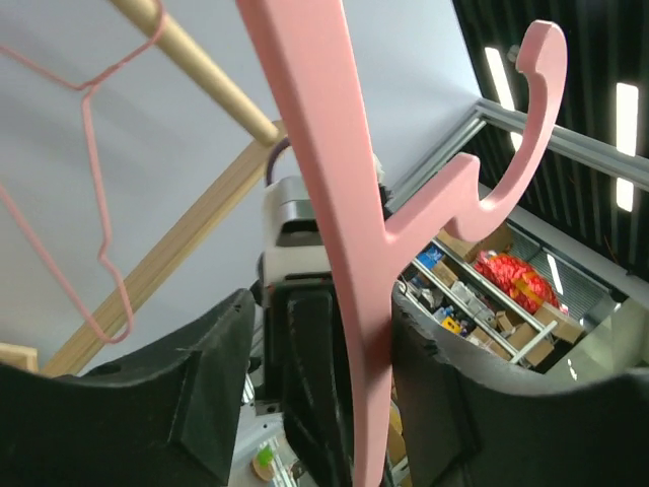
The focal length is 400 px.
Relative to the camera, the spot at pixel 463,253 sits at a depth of 4.27 meters.
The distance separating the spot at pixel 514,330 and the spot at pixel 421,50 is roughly 3.73 meters.
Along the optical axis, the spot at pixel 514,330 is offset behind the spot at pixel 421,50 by 3.13 meters.
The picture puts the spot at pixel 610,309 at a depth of 3.72 meters.
